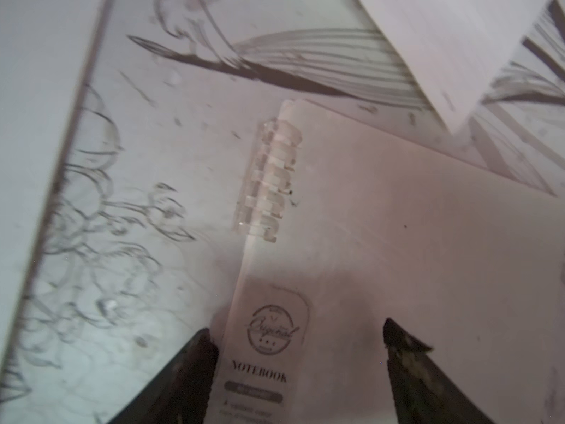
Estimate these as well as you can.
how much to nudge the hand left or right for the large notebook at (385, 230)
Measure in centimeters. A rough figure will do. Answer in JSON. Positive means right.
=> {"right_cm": 4}
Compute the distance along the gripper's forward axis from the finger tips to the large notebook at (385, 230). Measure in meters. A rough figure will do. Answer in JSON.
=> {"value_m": 0.03}
